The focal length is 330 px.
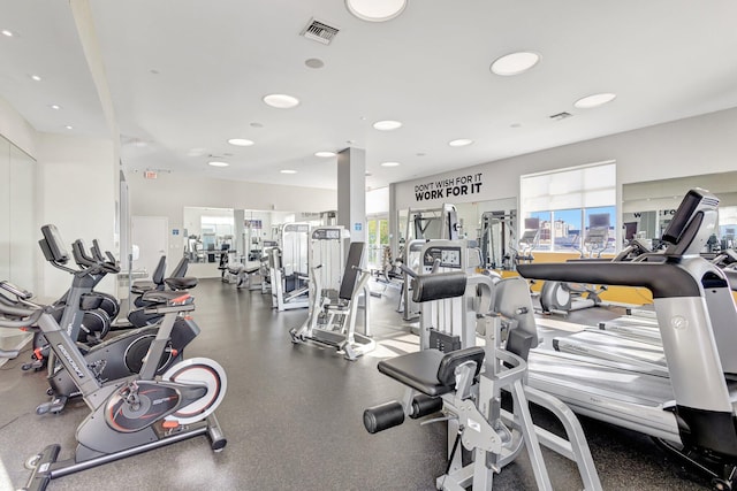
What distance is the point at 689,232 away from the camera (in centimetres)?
134

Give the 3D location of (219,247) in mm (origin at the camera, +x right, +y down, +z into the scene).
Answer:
(-4974, 77, 11125)

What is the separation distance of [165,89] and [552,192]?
24.6 feet

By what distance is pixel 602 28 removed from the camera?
122 inches

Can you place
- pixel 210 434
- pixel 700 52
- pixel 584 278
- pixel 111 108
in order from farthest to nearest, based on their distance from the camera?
pixel 111 108
pixel 700 52
pixel 210 434
pixel 584 278

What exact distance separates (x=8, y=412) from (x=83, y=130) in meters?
3.79

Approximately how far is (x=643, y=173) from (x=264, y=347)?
23.0ft

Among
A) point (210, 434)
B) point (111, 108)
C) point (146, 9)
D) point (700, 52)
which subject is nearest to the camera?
point (210, 434)

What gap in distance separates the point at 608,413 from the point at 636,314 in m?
3.52

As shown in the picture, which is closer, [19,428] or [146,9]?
[19,428]

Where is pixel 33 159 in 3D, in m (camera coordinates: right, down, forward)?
(-4.62, -1.19, 4.60)

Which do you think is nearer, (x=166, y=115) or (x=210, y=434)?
(x=210, y=434)

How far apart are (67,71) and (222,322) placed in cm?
367

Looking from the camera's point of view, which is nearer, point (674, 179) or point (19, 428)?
point (19, 428)

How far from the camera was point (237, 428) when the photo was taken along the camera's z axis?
2318 mm

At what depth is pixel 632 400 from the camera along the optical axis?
2.03 meters

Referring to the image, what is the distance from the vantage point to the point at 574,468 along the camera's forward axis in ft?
6.14

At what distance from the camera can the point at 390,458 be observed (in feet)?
6.48

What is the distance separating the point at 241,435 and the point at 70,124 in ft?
15.8

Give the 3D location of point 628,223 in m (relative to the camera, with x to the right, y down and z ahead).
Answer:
(4.88, -0.41, 6.26)

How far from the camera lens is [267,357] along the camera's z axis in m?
3.78

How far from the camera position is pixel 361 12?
9.38 ft

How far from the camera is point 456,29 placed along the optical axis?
3.11m
